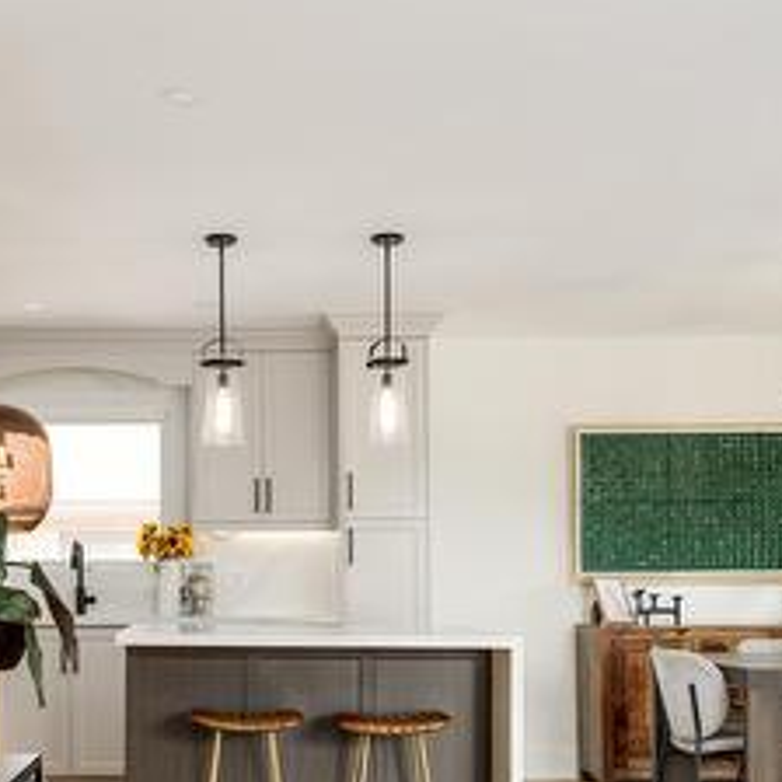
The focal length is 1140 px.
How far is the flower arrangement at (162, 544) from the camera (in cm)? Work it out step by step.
Opposite edges: (136, 541), (195, 541)
True span ≈ 26.1 cm
Span in pixels = 195 − 136 = 59 px
Distance = focal length × true span / span in pixels = 1140 × 26.1 / 59 = 504.3 cm
